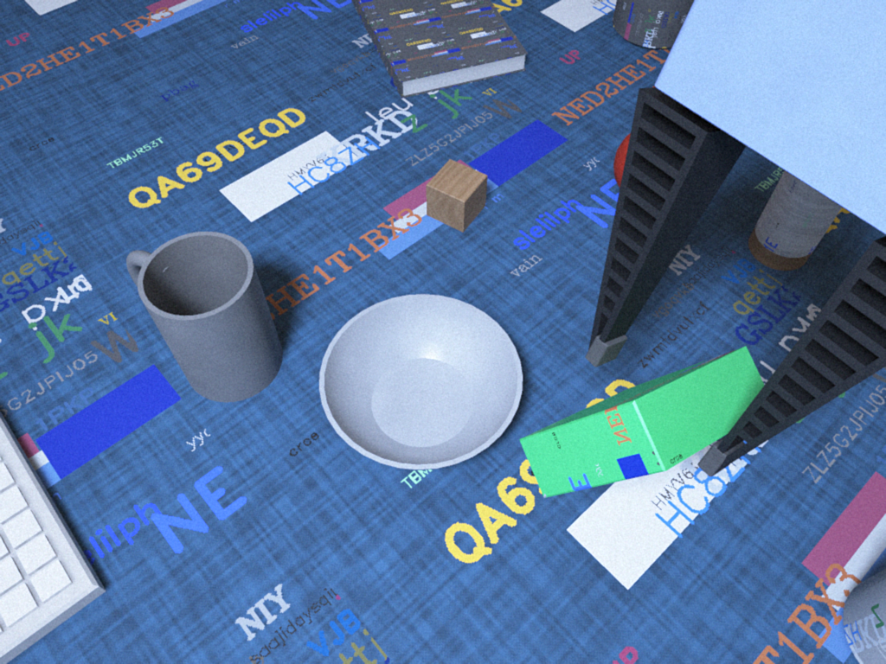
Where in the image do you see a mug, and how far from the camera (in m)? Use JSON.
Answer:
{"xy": [219, 338], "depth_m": 0.410}

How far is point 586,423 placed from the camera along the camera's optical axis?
0.984 feet

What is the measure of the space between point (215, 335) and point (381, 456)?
0.118 meters

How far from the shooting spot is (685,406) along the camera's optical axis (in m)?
0.292

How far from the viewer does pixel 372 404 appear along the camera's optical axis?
463mm

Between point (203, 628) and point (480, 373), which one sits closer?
point (203, 628)

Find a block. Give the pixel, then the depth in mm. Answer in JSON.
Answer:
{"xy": [456, 194], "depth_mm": 528}

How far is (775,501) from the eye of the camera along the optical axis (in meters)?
0.431

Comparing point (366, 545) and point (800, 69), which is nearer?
point (800, 69)

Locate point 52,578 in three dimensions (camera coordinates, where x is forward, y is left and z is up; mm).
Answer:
(387, 211, -134)

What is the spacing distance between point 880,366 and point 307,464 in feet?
1.042

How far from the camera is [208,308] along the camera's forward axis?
479 mm

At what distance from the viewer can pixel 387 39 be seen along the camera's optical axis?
663mm

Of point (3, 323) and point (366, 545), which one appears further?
point (3, 323)

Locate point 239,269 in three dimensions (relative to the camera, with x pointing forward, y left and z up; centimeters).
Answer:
(44.6, 12.7, 3.9)

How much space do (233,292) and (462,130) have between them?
261 millimetres

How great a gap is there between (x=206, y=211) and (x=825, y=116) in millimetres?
462

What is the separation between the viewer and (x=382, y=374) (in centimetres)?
47.5

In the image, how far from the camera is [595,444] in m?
0.299
